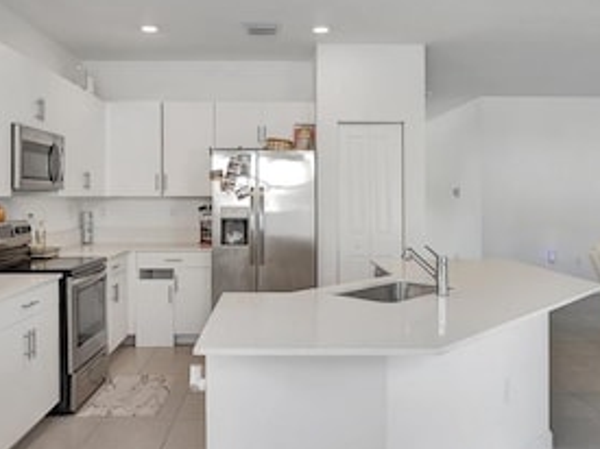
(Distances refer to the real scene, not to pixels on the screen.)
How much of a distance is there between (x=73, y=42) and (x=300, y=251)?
8.40 feet

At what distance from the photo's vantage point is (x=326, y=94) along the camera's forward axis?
5.08m

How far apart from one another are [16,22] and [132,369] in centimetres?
266

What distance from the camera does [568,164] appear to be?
8446 millimetres

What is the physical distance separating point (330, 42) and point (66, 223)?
2725mm

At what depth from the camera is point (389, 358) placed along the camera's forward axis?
2118mm

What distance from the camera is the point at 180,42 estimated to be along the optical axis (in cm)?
492

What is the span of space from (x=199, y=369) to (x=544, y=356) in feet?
6.34

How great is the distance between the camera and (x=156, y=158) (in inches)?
211

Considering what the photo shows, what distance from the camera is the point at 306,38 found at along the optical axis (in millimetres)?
4805

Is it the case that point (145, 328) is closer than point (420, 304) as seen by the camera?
No

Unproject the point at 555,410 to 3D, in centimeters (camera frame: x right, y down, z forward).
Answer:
(154, 113, 385)

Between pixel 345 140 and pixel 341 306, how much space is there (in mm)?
2823

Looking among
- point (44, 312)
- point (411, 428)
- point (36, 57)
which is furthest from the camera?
point (36, 57)

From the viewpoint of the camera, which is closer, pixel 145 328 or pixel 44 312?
pixel 44 312

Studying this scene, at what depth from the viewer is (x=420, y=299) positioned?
272 centimetres

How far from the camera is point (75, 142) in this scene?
458 centimetres

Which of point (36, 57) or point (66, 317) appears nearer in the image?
point (66, 317)

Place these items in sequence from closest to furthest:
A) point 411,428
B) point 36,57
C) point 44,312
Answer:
point 411,428
point 44,312
point 36,57

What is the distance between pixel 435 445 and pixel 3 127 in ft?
9.17

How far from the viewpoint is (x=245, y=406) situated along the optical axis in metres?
2.12

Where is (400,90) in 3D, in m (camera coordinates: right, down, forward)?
(0.83, -1.14, 5.09)

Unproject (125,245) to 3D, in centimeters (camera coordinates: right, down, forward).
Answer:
(-160, 18, 547)
